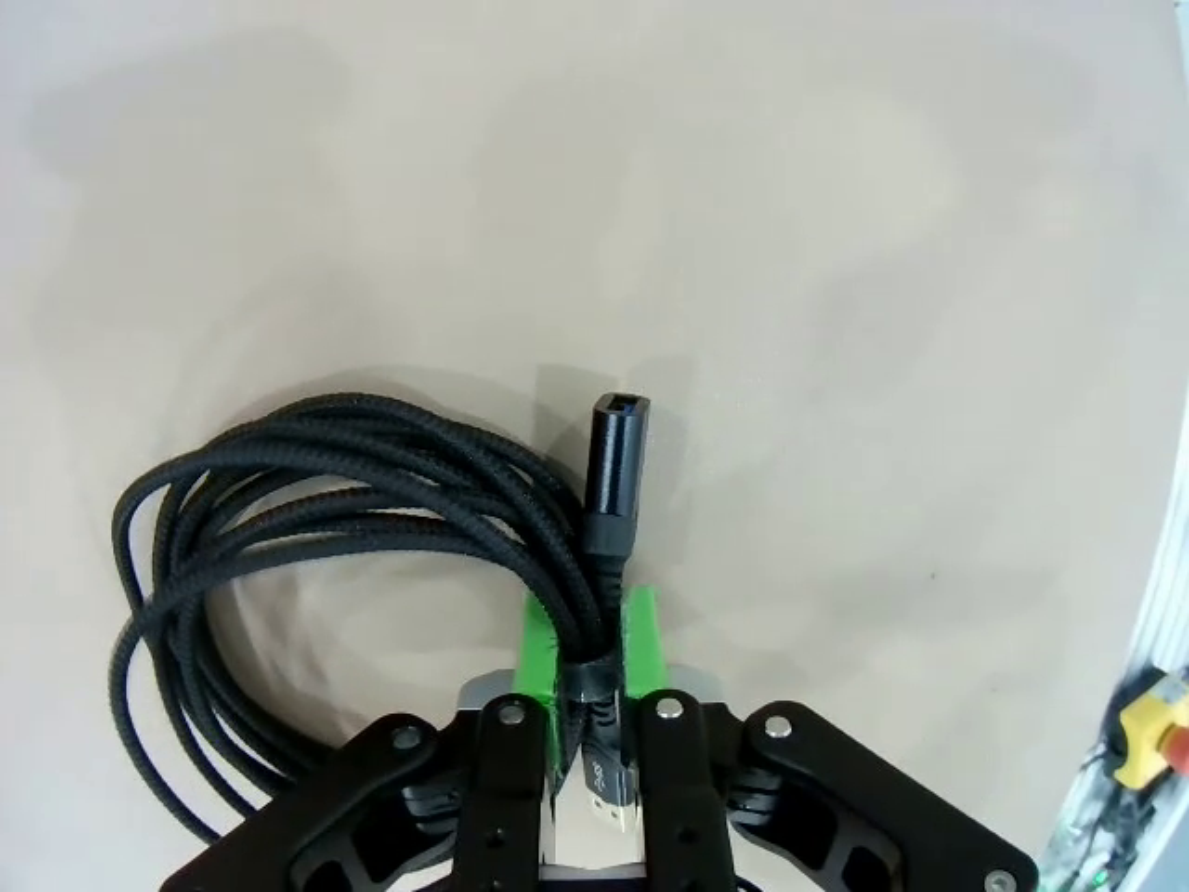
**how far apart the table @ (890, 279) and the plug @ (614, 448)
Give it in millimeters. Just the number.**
81

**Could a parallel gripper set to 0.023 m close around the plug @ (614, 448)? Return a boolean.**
true

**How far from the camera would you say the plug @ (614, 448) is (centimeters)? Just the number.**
13.1

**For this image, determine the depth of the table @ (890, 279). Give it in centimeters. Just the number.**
14.8

